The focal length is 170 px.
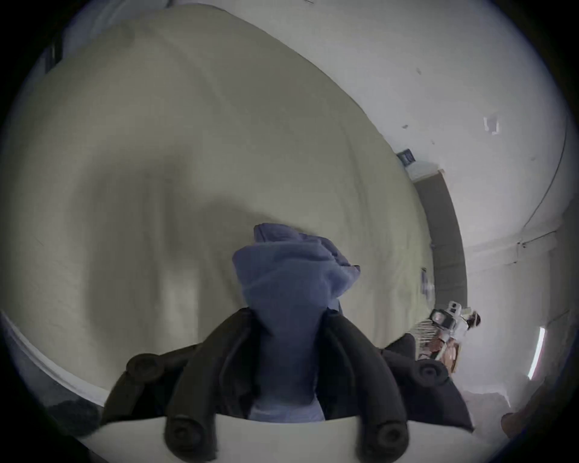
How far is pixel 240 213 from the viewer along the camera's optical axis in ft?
0.601

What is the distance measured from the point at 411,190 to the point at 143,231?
141.0cm

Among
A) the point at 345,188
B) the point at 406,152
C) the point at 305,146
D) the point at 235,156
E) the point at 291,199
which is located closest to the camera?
the point at 235,156

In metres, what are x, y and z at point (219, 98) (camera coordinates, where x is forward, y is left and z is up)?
(0.191, 0.106, 0.201)

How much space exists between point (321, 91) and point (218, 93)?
0.438m

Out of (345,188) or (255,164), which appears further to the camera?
(345,188)

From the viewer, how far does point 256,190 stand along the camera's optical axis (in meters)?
0.203

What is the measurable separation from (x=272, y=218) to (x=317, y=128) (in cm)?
26.5

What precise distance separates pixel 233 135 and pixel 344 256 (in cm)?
26.3

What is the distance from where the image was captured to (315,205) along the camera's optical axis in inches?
10.66

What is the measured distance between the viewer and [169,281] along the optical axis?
0.399 ft

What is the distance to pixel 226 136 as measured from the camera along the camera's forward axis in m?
0.189

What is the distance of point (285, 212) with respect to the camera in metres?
0.225

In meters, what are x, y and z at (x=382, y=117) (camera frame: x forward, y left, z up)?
(0.847, -0.604, 0.755)

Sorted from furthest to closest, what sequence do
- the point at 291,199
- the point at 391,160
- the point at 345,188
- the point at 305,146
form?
1. the point at 391,160
2. the point at 345,188
3. the point at 305,146
4. the point at 291,199

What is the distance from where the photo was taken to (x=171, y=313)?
115 millimetres

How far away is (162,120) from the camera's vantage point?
13.7 centimetres

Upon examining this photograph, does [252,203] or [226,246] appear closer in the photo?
[226,246]

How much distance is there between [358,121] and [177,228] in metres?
0.795

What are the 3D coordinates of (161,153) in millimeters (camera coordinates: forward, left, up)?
(135, 135, 83)

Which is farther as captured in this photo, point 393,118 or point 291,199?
point 393,118

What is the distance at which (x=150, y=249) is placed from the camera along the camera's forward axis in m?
0.116

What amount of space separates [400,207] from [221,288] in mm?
774
